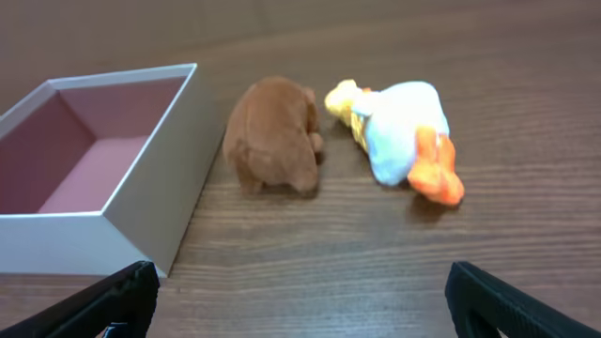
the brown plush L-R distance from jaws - left 2 centimeters
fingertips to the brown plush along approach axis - 17 centimeters
